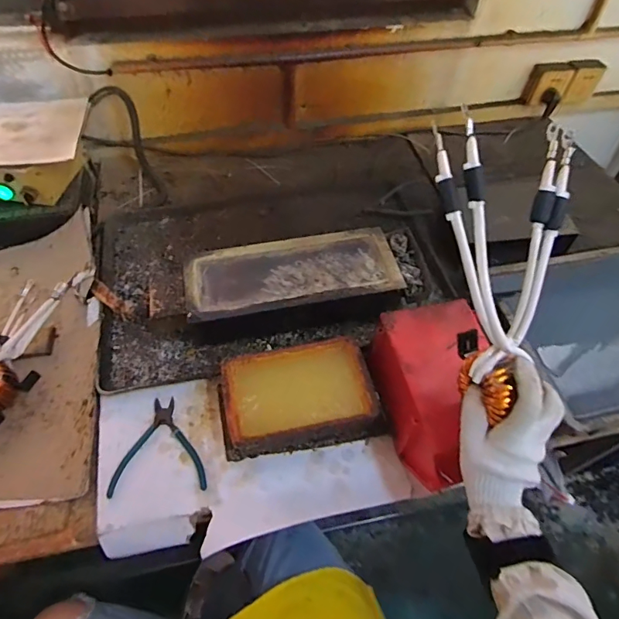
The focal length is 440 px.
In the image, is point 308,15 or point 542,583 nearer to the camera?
point 542,583

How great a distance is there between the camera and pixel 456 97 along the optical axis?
1072mm

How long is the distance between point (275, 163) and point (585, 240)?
70.7 centimetres

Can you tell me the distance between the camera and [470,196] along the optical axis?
422mm

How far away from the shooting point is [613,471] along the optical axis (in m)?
1.482

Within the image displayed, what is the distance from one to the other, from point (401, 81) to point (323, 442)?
2.779 feet

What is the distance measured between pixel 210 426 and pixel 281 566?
21.7cm

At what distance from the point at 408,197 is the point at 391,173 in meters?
0.127

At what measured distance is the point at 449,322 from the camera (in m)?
0.615

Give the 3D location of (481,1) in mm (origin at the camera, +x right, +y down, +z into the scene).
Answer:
(366, -654, 940)

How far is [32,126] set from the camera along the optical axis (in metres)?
0.852

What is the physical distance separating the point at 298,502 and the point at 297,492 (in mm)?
13

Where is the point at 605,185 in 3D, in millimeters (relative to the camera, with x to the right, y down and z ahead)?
(696, -292, 1036)

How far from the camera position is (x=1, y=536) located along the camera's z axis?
0.584m

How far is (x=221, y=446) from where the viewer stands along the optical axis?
2.059 feet

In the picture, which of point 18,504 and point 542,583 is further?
point 18,504

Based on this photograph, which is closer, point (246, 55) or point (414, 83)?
point (246, 55)

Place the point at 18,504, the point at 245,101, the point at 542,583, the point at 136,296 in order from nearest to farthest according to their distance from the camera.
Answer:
the point at 542,583 → the point at 18,504 → the point at 136,296 → the point at 245,101

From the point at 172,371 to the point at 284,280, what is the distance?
9.01 inches

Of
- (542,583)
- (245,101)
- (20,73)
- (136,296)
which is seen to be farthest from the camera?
(245,101)

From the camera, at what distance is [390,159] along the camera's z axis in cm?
105.3

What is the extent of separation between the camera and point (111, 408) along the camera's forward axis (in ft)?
2.156

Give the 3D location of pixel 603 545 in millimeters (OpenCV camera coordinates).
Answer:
(893, 716, 1339)
